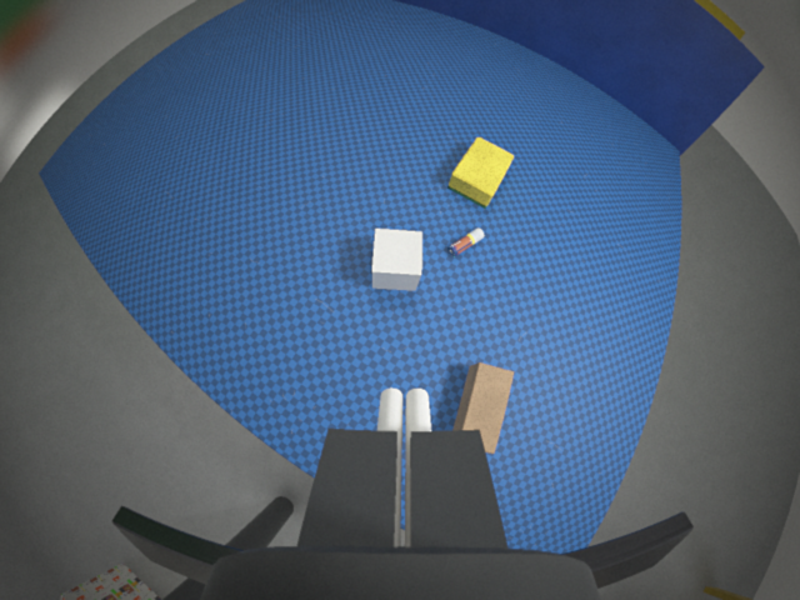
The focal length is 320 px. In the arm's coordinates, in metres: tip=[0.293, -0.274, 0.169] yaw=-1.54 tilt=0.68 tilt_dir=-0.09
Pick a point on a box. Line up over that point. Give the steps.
Box: pixel (484, 403)
Where the gripper would land, going straight down: (383, 403)
Offset right in the image ≈ 0.099 m
Offset up in the image ≈ -0.001 m
Image right, in the arm's axes = (cos(yaw), sin(yaw)) = (cos(-1.54), sin(-1.54)) = (0.031, -1.000)
Image up, in the arm's axes = (-sin(yaw), cos(yaw)) = (1.000, 0.031)
Move = offset right × image right + offset up × image up = 0.099 × (0.031, -1.000) + (-0.001) × (1.000, 0.031) = (0.002, -0.099) m
Target = tip + move = (0.293, -0.274) + (0.002, -0.099) = (0.295, -0.373) m
Length of the move = √(0.002² + (-0.099)²) = 0.099 m
Already lined up (within 0.02 m)? 0.099 ≥ 0.02, so no
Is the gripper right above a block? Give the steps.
Block: pixel (396, 259)
Where the gripper would land, going straight down: (383, 403)
Offset right in the image ≈ 0.009 m
Offset up in the image ≈ 0.145 m
Image right, in the arm's axes = (cos(yaw), sin(yaw)) = (cos(-1.54), sin(-1.54)) = (0.031, -1.000)
Image up, in the arm's axes = (-sin(yaw), cos(yaw)) = (1.000, 0.031)
Move = offset right × image right + offset up × image up = 0.009 × (0.031, -1.000) + 0.145 × (1.000, 0.031) = (0.145, -0.005) m
Target = tip + move = (0.293, -0.274) + (0.145, -0.005) = (0.438, -0.279) m
Length of the move = √(0.145² + (-0.005)²) = 0.145 m
Lined up (within 0.02 m)? 0.145 ≥ 0.02, so no
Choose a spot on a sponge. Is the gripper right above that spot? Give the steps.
Sponge: pixel (480, 171)
Where the gripper would land, going straight down: (383, 403)
Offset right in the image ≈ 0.120 m
Offset up in the image ≈ 0.287 m
Image right, in the arm's axes = (cos(yaw), sin(yaw)) = (cos(-1.54), sin(-1.54)) = (0.031, -1.000)
Image up, in the arm's axes = (-sin(yaw), cos(yaw)) = (1.000, 0.031)
Move = offset right × image right + offset up × image up = 0.120 × (0.031, -1.000) + 0.287 × (1.000, 0.031) = (0.291, -0.111) m
Target = tip + move = (0.293, -0.274) + (0.291, -0.111) = (0.584, -0.385) m
Length of the move = √(0.291² + (-0.111)²) = 0.311 m
Lined up (within 0.02 m)? 0.311 ≥ 0.02, so no
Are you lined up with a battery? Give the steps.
Battery: pixel (465, 241)
Where the gripper would land, going straight down: (383, 403)
Offset right in the image ≈ 0.095 m
Offset up in the image ≈ 0.189 m
Image right, in the arm's axes = (cos(yaw), sin(yaw)) = (cos(-1.54), sin(-1.54)) = (0.031, -1.000)
Image up, in the arm's axes = (-sin(yaw), cos(yaw)) = (1.000, 0.031)
Move = offset right × image right + offset up × image up = 0.095 × (0.031, -1.000) + 0.189 × (1.000, 0.031) = (0.192, -0.089) m
Target = tip + move = (0.293, -0.274) + (0.192, -0.089) = (0.485, -0.363) m
Length of the move = √(0.192² + (-0.089)²) = 0.212 m
Lined up (within 0.02 m)? 0.212 ≥ 0.02, so no
